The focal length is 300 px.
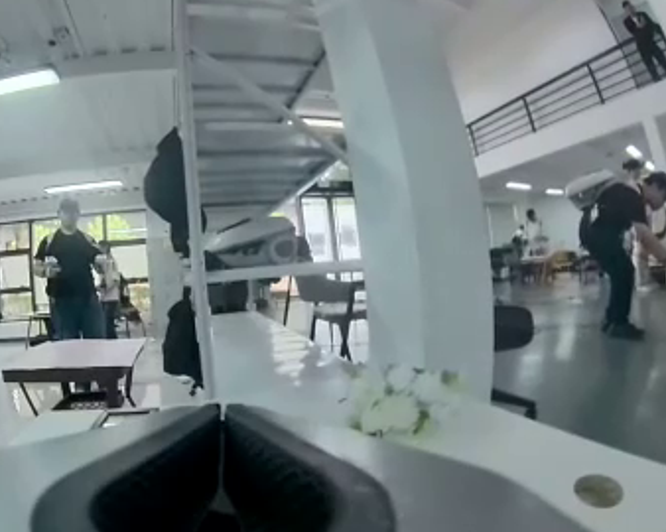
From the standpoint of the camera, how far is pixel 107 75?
5.351 feet

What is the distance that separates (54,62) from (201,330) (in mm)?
2679

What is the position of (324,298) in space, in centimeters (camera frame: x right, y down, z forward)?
(-4.6, 18.4, 170.4)

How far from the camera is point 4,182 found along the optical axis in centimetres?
236.2

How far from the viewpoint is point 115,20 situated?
4.359ft

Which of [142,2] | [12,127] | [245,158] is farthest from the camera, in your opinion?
[12,127]

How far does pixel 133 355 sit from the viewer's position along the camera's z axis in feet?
4.06

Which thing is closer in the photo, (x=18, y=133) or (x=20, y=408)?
(x=20, y=408)

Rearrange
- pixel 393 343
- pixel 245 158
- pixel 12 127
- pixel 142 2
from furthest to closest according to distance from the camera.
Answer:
1. pixel 12 127
2. pixel 142 2
3. pixel 245 158
4. pixel 393 343

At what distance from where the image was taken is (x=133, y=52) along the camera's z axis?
1689mm

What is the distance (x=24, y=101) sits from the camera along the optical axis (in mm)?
1552

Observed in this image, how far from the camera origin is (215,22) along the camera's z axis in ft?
2.52

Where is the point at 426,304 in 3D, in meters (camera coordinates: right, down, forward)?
(0.203, 0.082, 0.664)

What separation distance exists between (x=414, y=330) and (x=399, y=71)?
1.992 ft

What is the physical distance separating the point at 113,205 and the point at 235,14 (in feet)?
14.01

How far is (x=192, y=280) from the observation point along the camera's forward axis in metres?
0.65

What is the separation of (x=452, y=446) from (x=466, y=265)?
423 mm

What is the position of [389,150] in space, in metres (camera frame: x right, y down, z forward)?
(0.140, -0.265, 0.692)

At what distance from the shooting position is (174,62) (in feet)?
6.10

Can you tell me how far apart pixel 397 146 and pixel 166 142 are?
3.958ft

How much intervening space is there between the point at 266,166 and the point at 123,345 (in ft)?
4.29

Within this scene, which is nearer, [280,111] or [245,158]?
[280,111]

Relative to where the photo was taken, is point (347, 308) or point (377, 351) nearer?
point (377, 351)
